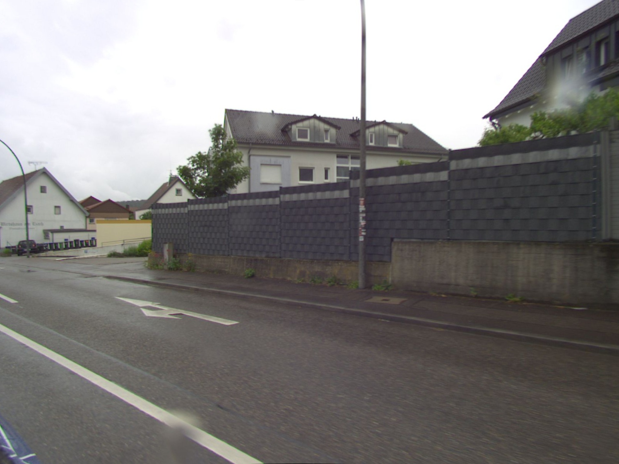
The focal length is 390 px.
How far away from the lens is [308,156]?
87.7ft

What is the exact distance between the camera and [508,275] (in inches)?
288

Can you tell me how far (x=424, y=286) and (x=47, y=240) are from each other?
52.9 metres

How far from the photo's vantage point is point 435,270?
26.9ft

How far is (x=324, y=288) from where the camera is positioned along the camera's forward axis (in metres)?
9.90

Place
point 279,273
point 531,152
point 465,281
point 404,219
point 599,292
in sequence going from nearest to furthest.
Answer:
point 599,292 → point 531,152 → point 465,281 → point 404,219 → point 279,273

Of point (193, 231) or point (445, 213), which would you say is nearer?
point (445, 213)

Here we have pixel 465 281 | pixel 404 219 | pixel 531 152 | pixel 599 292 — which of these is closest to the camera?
pixel 599 292

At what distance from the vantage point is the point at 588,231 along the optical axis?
6630 mm

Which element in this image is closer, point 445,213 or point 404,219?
point 445,213

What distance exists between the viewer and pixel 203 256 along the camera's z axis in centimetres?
1405

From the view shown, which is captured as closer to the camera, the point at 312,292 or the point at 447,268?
the point at 447,268

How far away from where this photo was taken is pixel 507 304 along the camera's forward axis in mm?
7191

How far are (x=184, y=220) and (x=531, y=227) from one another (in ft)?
38.6

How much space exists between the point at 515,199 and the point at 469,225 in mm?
940

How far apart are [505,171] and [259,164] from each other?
19386 mm

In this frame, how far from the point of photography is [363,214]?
9148mm

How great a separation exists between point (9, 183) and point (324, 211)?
67.9 meters

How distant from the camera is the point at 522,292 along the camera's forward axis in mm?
7071

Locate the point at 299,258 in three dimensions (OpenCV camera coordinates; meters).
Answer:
(-0.28, 0.73, 10.96)

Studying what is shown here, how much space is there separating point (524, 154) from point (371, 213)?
3.37 meters

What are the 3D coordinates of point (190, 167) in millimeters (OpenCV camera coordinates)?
(-5047, -2653, 16219)

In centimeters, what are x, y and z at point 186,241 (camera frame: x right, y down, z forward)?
(-473, 35, 1477)
